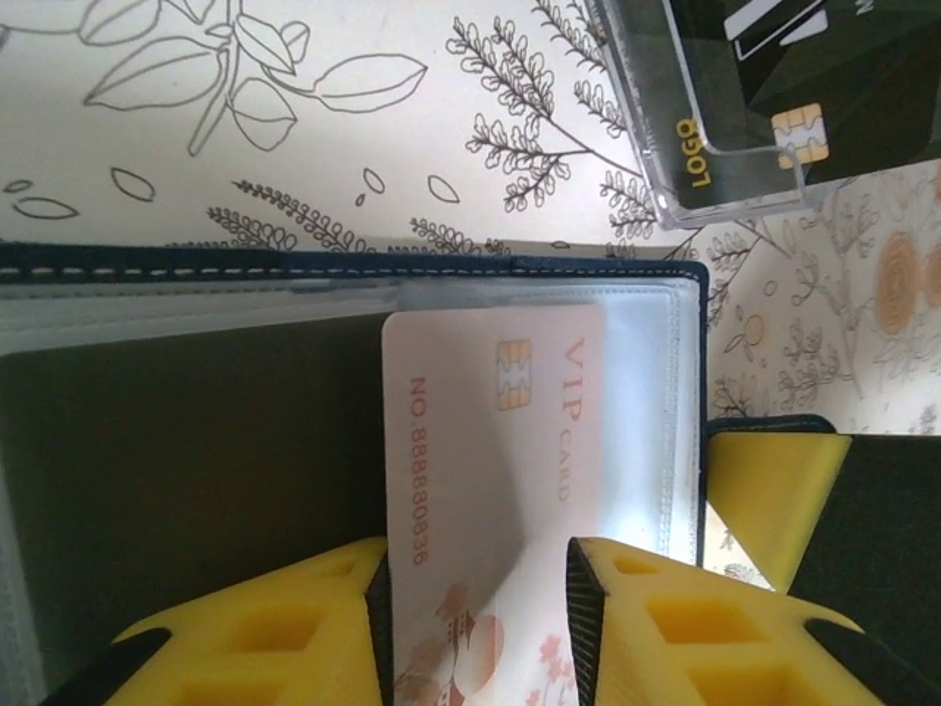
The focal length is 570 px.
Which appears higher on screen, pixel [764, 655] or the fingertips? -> the fingertips
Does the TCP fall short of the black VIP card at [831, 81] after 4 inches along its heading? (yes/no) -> no
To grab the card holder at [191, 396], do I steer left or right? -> left
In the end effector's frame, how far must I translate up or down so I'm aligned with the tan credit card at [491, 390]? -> 1.0 inches up
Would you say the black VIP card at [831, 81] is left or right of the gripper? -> right
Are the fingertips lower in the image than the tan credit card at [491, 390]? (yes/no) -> yes
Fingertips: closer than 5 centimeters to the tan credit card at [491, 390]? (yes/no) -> yes
